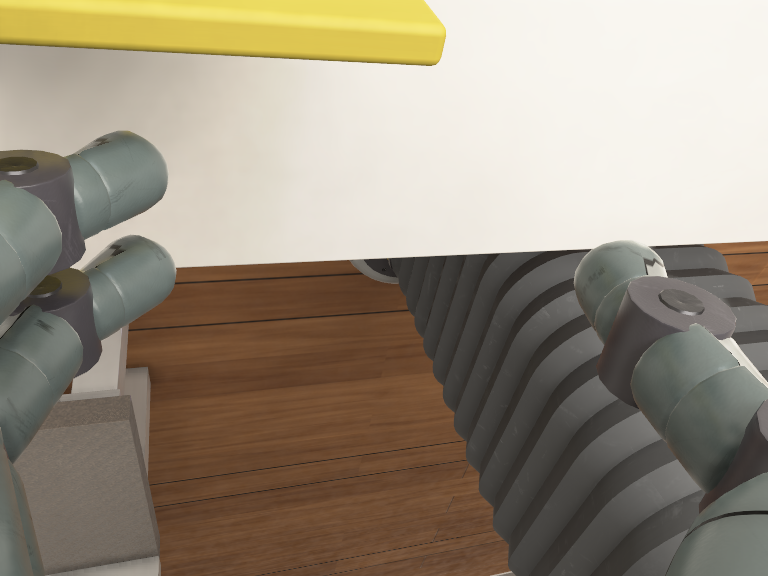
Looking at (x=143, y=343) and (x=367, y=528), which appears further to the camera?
(x=367, y=528)

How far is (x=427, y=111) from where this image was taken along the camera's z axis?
33.2 centimetres

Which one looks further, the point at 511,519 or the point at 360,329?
the point at 360,329

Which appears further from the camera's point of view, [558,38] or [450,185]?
[450,185]

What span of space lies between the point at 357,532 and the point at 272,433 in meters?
0.879

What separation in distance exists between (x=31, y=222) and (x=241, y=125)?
235 millimetres

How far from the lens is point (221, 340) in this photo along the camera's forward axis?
1504 mm

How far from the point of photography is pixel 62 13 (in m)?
0.091

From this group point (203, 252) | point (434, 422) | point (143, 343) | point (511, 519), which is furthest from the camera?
point (434, 422)

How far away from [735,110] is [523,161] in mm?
145

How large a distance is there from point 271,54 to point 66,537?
126.4cm

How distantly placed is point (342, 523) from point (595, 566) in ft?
6.520

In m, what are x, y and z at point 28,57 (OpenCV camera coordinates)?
(-0.156, -0.101, 0.264)

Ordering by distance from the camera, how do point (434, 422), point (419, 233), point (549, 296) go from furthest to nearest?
point (434, 422)
point (549, 296)
point (419, 233)

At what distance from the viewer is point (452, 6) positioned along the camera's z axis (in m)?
0.295

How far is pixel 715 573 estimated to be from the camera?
6.2 centimetres

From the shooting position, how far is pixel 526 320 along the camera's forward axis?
636mm

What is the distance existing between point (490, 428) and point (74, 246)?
0.681 m

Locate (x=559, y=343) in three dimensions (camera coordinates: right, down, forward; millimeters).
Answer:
(174, 55, 594)

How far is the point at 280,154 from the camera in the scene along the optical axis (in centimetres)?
32.7

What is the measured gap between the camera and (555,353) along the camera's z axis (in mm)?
593

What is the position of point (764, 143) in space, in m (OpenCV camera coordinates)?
(0.263, -0.100, 0.415)

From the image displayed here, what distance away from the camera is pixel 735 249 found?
177.8 centimetres
